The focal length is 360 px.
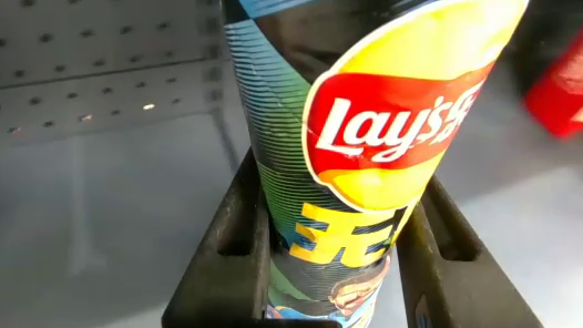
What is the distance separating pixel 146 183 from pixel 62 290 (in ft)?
0.300

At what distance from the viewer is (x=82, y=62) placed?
10.37 inches

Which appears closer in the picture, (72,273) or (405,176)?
(405,176)

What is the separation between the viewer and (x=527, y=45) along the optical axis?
1.498ft

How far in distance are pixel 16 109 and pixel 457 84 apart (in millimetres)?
313

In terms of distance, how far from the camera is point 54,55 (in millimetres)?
251

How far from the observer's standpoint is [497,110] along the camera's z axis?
0.395 meters

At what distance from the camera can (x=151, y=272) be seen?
0.827ft

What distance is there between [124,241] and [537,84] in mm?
419

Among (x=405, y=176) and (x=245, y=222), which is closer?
(x=405, y=176)

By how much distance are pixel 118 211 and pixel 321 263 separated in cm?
23.0

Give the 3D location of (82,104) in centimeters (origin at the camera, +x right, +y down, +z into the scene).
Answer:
(-16.1, -4.6, 29.0)

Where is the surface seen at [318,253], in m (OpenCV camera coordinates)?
(0.006, 0.021, 0.087)

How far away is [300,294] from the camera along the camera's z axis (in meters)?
0.106

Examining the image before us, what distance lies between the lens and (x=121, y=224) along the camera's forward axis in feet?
0.886

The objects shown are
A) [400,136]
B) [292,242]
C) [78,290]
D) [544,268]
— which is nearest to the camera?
[400,136]

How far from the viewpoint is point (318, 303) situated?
107mm

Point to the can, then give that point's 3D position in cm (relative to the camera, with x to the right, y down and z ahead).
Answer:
[390, 130], at (1.6, -0.5, 5.8)
